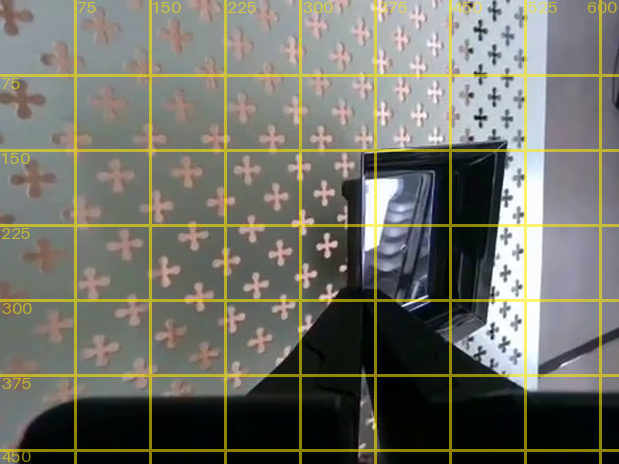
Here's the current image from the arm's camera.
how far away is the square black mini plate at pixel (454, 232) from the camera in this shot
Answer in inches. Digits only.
5.3
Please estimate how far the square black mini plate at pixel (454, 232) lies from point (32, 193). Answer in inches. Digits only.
4.5
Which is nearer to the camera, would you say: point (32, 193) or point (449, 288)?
point (32, 193)
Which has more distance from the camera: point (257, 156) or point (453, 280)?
point (453, 280)
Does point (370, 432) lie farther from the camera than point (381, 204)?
yes
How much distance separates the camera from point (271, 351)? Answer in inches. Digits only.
4.8
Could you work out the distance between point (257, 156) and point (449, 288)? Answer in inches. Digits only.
3.0
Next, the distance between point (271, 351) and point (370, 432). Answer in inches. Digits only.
2.0
